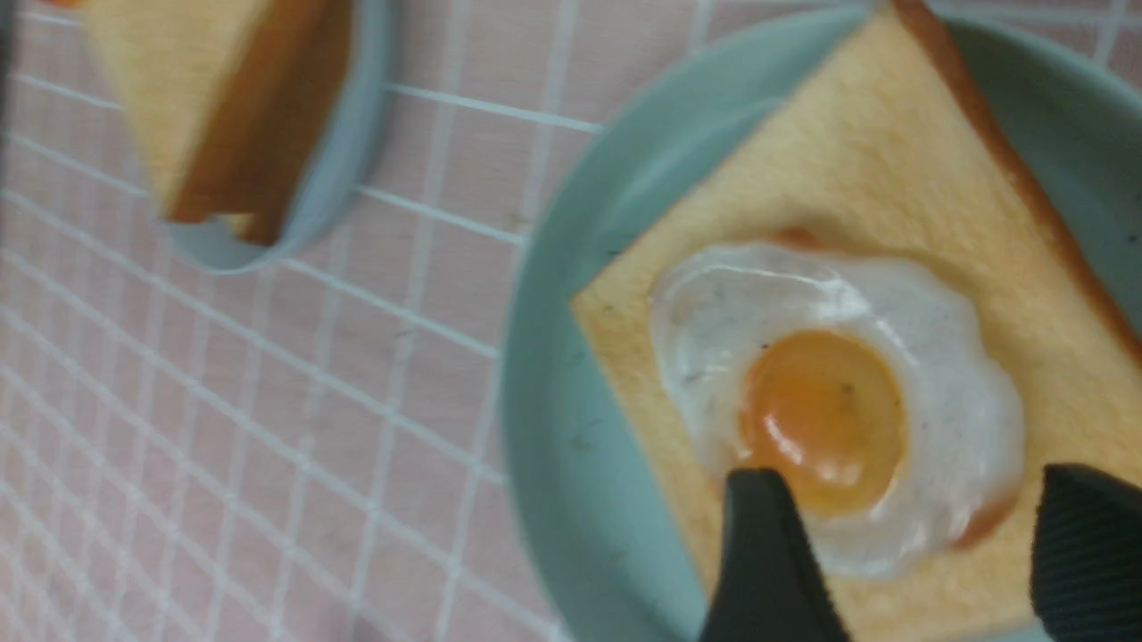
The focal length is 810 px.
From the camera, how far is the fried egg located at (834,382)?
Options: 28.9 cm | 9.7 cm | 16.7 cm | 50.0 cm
16.7 cm
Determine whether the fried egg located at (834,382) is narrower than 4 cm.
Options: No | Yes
No
